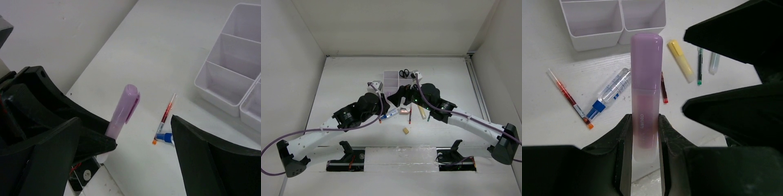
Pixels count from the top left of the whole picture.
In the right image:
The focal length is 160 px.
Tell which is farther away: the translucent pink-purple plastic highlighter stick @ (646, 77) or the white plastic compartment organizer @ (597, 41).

The white plastic compartment organizer

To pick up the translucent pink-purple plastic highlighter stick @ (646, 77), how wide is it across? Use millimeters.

22 millimeters

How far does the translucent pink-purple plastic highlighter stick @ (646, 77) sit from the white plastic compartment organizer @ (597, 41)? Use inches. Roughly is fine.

9 inches

